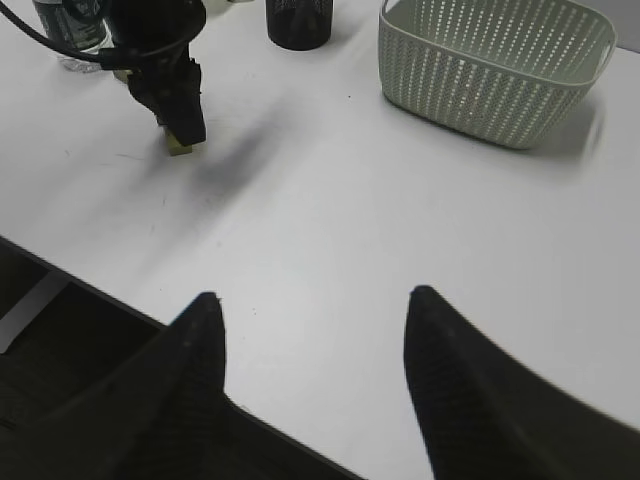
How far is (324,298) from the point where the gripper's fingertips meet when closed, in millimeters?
257

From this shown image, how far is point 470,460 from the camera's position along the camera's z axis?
7.9 centimetres

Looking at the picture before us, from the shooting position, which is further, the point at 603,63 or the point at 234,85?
the point at 234,85

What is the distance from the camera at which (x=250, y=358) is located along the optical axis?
1.134 feet

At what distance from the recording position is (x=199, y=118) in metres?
0.403

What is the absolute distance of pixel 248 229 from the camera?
1.356 feet

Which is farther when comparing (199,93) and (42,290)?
(42,290)

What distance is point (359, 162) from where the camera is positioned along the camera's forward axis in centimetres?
46.7

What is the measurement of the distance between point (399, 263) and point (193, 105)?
0.680ft

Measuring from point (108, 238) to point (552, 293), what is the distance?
35.7 centimetres

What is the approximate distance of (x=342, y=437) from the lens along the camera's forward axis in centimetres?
31.6

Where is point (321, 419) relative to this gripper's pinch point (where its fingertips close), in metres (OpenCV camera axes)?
(0.001, 0.104, 0.201)

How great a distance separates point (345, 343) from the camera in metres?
0.355

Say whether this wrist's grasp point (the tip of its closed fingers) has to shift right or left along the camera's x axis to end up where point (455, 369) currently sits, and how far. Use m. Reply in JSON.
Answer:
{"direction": "right", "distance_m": 0.025}

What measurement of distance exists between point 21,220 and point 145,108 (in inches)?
6.30

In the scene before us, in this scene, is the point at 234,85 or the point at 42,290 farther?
the point at 42,290

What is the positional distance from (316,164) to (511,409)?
402 mm

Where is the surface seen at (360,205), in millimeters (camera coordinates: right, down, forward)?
(34, -14, 434)

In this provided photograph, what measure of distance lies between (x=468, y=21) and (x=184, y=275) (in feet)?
1.345

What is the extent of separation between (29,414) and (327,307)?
0.913 metres

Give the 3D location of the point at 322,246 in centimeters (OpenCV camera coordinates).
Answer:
(0.0, 2.0, 40.6)

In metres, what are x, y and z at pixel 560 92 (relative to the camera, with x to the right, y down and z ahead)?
(0.199, -0.108, 0.412)

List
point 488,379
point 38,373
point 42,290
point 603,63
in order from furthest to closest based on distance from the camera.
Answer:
point 42,290 > point 38,373 > point 603,63 > point 488,379

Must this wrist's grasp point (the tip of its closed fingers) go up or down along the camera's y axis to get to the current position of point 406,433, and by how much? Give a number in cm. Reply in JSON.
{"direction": "down", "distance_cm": 11.1}

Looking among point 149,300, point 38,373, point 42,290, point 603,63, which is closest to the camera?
point 149,300

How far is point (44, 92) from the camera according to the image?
507 millimetres

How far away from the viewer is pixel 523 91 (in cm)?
42.3
